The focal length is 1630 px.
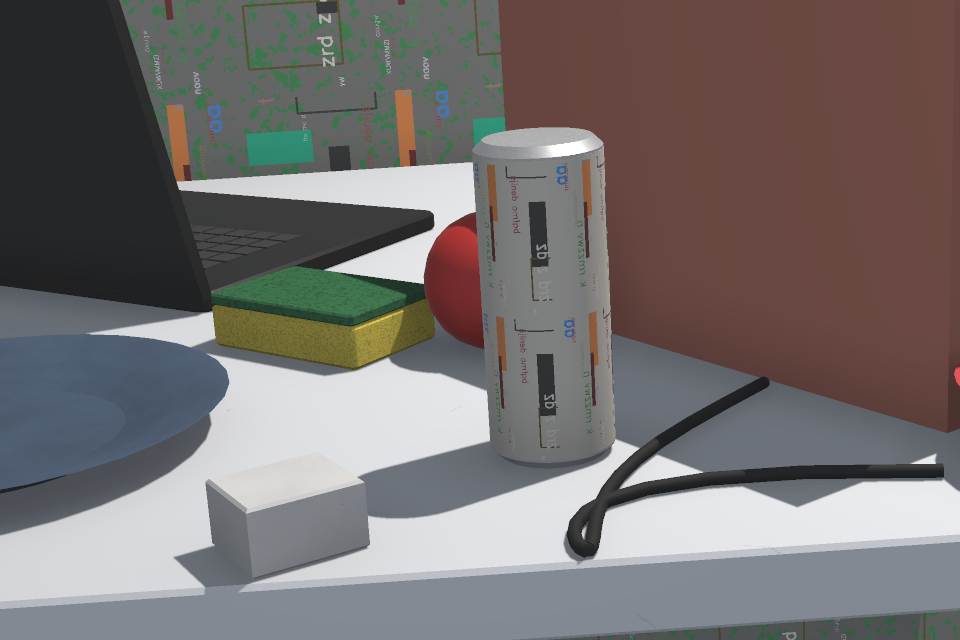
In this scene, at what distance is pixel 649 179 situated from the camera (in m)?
0.805

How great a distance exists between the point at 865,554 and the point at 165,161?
18.75 inches

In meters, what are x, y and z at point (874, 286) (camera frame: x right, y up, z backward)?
(0.169, 0.014, -0.700)

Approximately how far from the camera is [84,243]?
0.970 meters

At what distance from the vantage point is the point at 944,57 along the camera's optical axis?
0.646 m

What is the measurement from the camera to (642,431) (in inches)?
27.91

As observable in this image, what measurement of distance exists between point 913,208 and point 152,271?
461 millimetres

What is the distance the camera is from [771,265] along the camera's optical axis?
74.8cm

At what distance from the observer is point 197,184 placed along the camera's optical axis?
1339 millimetres

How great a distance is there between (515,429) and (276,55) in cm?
73.4

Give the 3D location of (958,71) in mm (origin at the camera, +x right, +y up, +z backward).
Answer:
(189, 98, -645)

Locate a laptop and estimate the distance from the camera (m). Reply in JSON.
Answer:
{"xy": [121, 186], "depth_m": 0.925}

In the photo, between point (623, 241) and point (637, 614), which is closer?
point (637, 614)

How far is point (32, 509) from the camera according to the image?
2.179ft

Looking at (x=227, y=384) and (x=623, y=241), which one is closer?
(x=227, y=384)

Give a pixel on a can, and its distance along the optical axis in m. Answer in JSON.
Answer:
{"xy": [545, 295], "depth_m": 0.649}

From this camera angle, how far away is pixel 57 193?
0.960 m

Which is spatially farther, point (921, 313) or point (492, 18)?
point (492, 18)

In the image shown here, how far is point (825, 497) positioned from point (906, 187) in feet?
0.457
